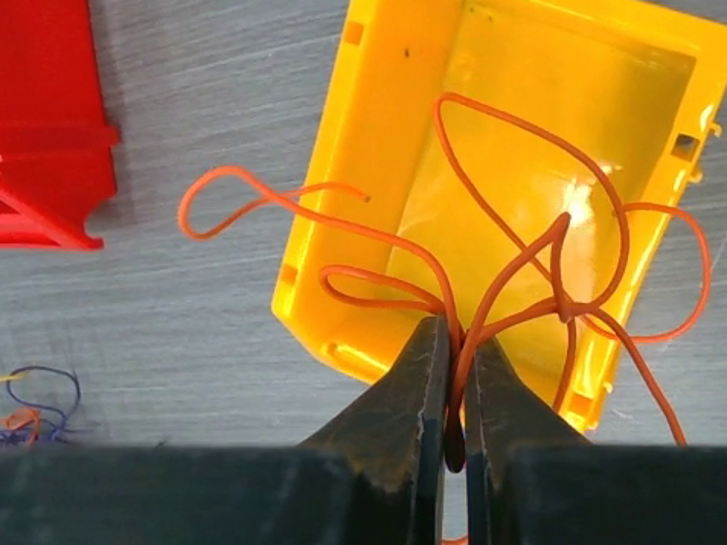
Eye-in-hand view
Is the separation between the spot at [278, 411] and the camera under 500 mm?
Yep.
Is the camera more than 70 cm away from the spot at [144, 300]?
Nope.
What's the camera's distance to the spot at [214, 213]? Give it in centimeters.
35.5
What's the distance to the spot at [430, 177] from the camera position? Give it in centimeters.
29.4
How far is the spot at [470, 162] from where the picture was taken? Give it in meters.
0.285
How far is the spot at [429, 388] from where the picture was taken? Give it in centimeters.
10.0
